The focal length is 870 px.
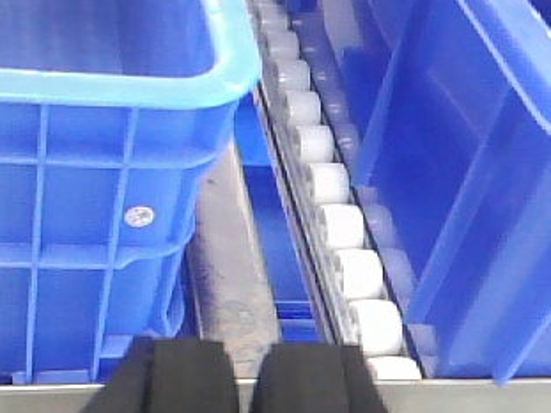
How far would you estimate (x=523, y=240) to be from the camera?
344 mm

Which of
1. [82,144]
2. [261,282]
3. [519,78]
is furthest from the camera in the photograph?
[261,282]

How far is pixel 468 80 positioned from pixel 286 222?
0.642 feet

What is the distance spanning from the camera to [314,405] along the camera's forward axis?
10.5 cm

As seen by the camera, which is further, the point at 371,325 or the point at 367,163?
the point at 367,163

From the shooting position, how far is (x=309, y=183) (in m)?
0.512

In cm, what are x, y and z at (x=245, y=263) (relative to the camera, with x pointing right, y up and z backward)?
(-1.5, -2.7, -42.1)

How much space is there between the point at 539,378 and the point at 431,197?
95 millimetres

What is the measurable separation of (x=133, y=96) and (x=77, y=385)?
0.480 ft

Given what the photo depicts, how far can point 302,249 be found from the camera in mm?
487

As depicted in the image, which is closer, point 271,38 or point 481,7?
point 481,7

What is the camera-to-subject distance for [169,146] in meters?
0.276

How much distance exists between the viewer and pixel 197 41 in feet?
1.013

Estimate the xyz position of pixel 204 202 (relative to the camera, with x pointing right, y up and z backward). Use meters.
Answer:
(-0.036, 0.002, -0.446)

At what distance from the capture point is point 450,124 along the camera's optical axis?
38.7 centimetres

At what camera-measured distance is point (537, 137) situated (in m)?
0.323

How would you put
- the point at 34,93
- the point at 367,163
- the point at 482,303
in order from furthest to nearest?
1. the point at 367,163
2. the point at 482,303
3. the point at 34,93

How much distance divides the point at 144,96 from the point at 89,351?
14.0 cm

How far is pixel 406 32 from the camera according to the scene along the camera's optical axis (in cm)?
41.8

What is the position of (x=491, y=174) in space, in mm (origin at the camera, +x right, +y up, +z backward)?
(85, 13, -353)

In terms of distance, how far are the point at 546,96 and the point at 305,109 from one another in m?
0.265

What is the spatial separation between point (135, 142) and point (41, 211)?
43mm

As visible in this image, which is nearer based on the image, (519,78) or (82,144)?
(82,144)
